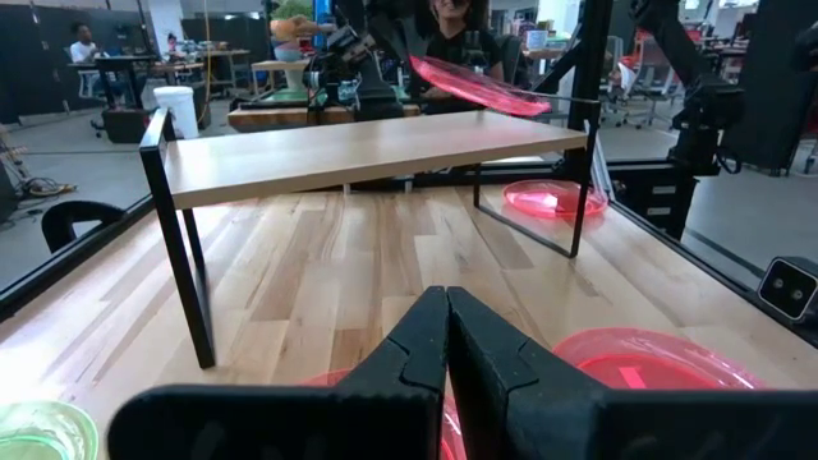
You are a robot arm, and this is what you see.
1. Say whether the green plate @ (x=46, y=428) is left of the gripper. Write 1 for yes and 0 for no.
1
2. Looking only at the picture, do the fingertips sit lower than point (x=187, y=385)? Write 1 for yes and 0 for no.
0.
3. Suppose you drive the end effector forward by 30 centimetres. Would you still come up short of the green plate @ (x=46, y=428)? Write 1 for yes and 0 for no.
0
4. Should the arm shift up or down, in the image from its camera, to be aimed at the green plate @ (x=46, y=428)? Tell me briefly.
Needs to go down.
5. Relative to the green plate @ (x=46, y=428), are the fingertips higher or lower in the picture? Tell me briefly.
The fingertips are higher in the picture.
